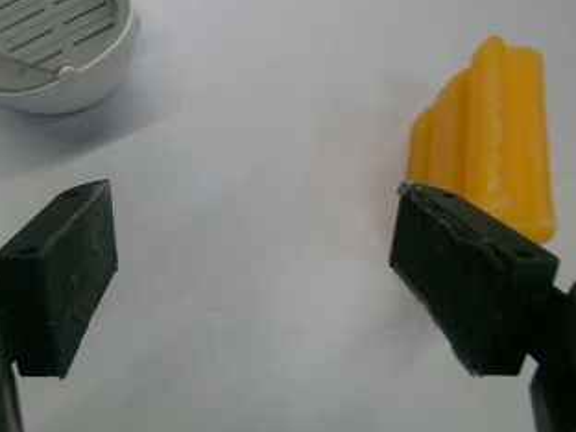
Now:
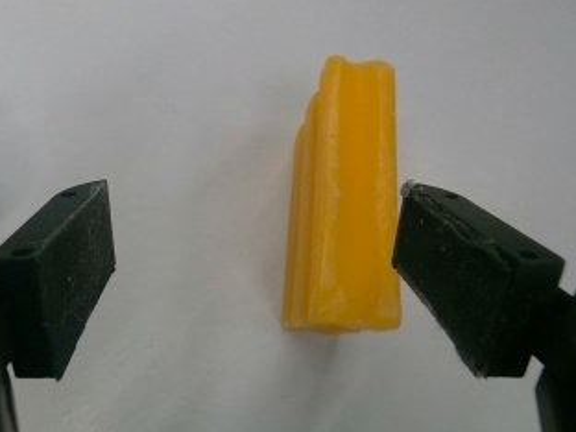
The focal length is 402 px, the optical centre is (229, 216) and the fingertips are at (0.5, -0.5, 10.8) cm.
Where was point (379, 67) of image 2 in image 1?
[529, 52]
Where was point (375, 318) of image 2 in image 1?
[534, 225]
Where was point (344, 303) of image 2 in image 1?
[509, 206]
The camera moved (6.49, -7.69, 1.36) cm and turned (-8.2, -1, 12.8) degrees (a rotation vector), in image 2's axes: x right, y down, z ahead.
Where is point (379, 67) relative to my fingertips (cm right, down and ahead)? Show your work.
Same point in image 1: (529, 52)
Lens distortion: small
Without the rotation = (529, 52) rotated by (8.2, 1, -12.8) degrees = (512, -94)
Disparity in y = -94 − 67 = -161 px
Pixels from centre = -94 − 216 = -310 px
Depth = (focal length × move down − pixels from centre × move ahead) ÷ disparity = (402 × (-7.69) − (-310) × 1.36) ÷ (-161) = (-3091.38 − (-421.6)) ÷ (-161) = -2669.78 ÷ (-161) = 16.6 cm
Right of the camera = (x − centre x) × depth ÷ focal length = (379 − 229) × 16.6 ÷ 402 = 6.2 cm
Down from the camera = (y − centre y) × depth ÷ focal length = (67 − 216) × 16.6 ÷ 402 = -6.2 cm
Offset = (right, down, depth) − fingertips = (6.2, -6.2, 16.6) − (0.5, -0.5, 10.8) = (5.7, -5.7, 5.8) cm
Between the fingers? no
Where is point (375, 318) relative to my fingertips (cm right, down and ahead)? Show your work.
Same point in image 1: (534, 225)
Lens distortion: small
Without the rotation = (534, 225) rotated by (8.2, 1, -12.8) degrees = (539, 96)
Disparity in y = 96 − 318 = -222 px
Pixels from centre = 96 − 216 = -120 px
Depth = (focal length × move down − pixels from centre × move ahead) ÷ disparity = (402 × (-7.69) − (-120) × 1.36) ÷ (-222) = (-3091.38 − (-163.2)) ÷ (-222) = -2928.18 ÷ (-222) = 13.2 cm
Right of the camera = (x − centre x) × depth ÷ focal length = (375 − 229) × 13.2 ÷ 402 = 4.8 cm
Down from the camera = (y − centre y) × depth ÷ focal length = (318 − 216) × 13.2 ÷ 402 = 3.3 cm
Offset = (right, down, depth) − fingertips = (4.8, 3.3, 13.2) − (0.5, -0.5, 10.8) = (4.3, 3.8, 2.4) cm
Between the fingers? no
